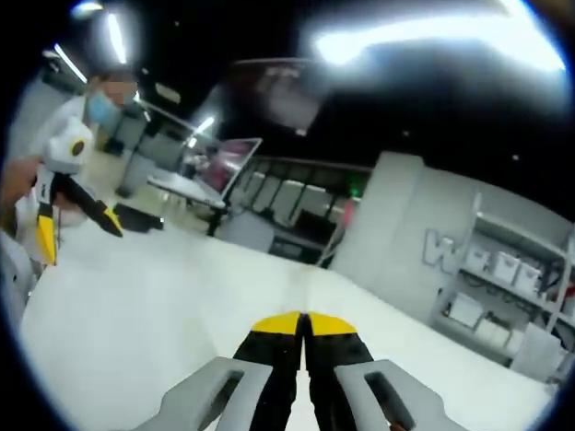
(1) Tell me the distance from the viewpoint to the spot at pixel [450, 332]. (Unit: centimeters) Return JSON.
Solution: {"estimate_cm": 137.7}
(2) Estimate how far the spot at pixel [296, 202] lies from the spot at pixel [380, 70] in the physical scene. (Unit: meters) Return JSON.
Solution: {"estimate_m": 3.157}
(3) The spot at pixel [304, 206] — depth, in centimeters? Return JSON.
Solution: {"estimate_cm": 415.5}
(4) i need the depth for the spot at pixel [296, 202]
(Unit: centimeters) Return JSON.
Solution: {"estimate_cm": 430.7}
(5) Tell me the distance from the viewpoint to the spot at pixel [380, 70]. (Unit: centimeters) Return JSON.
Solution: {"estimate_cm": 160.3}
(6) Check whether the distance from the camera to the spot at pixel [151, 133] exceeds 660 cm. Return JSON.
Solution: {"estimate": false}
